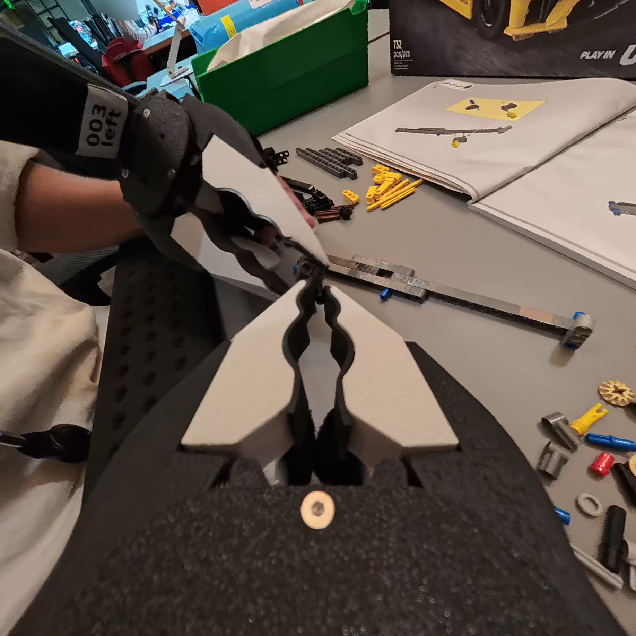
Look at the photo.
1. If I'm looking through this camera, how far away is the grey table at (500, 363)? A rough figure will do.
about 6 inches
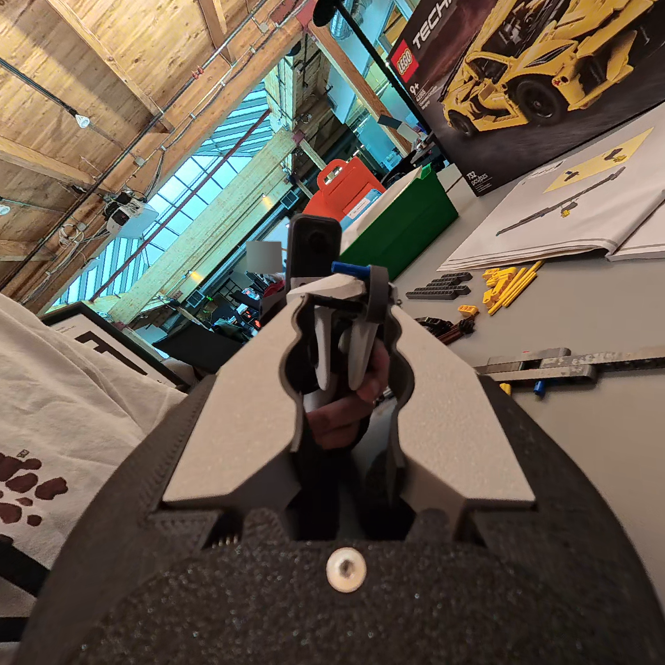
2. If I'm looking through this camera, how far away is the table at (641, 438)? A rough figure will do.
about 5 inches
